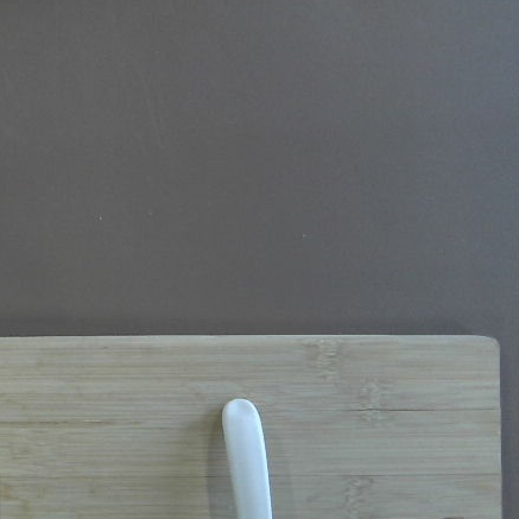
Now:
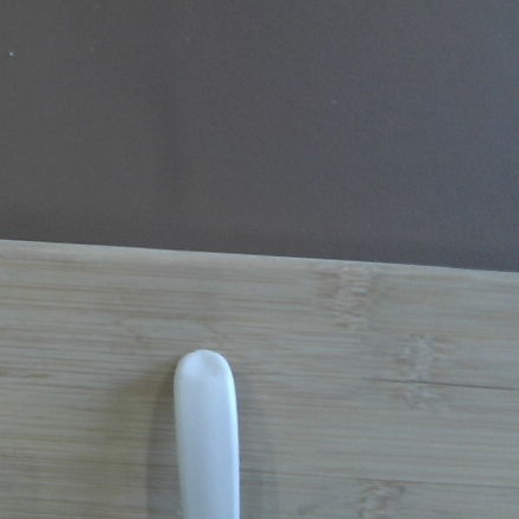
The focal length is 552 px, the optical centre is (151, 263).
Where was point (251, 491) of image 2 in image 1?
[275, 489]
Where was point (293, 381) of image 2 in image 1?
[296, 415]
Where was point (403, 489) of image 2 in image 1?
[371, 481]
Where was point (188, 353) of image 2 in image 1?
[229, 401]
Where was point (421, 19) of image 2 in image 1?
[353, 182]
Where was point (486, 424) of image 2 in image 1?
[419, 434]
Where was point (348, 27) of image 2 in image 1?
[309, 190]
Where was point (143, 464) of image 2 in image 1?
[204, 477]
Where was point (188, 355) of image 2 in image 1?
[229, 403]
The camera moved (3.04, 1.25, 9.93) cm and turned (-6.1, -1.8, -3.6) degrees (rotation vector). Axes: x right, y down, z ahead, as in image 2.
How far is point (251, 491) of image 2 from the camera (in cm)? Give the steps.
Same point in image 1: (275, 489)
Lens distortion: small
Corrected for the turn = (275, 489) rotated by (6.1, 1.8, 3.6) degrees = (276, 432)
Shift in y = 432 - 491 = -59 px
Pixels from centre = 432 - 263 = 169 px
Depth = (focal length * move down - pixels from centre * move ahead) / shift = (552 * 1.25 - 169 * 9.93) / (-59) = (690 - 1678.17) / (-59) = -988.17 / (-59) = 16.7 cm
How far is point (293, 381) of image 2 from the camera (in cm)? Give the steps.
Same point in image 1: (296, 415)
Lens distortion: small
Corrected for the turn = (296, 415) rotated by (6.1, 1.8, 3.6) degrees = (303, 363)
Shift in y = 363 - 381 = -18 px
Pixels from centre = 363 - 263 = 100 px
Depth = (focal length * move down - pixels from centre * move ahead) / shift = (552 * 1.25 - 100 * 9.93) / (-18) = (690 - 993) / (-18) = -303 / (-18) = 16.8 cm
